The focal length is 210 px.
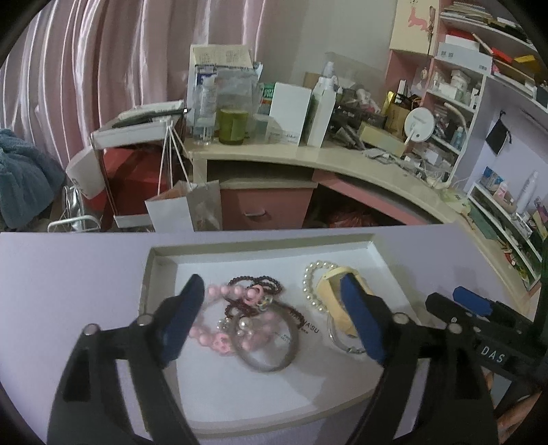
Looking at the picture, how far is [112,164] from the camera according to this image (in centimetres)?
44.2

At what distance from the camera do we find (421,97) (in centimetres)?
66.8

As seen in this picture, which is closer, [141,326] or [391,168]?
[141,326]

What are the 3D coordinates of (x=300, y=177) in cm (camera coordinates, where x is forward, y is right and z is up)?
(65.9, 8.6, 14.7)

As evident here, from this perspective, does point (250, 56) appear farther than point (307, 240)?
Yes

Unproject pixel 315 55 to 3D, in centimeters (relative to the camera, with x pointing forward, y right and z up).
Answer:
(70.0, 18.7, 74.6)

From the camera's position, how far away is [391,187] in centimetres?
56.2

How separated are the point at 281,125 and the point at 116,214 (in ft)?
1.826

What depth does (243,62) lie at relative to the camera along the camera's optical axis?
52.2 cm

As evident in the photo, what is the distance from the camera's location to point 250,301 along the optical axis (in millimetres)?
200

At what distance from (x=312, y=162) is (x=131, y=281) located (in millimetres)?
515

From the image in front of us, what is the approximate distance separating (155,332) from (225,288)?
151mm

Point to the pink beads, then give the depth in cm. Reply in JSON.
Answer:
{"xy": [219, 337], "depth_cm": 17.1}

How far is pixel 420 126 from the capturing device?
0.669 metres

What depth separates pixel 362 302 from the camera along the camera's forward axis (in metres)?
0.087

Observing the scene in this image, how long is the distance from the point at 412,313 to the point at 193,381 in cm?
25.6

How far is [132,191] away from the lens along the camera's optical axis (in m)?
0.467

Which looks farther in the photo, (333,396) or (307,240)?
(307,240)
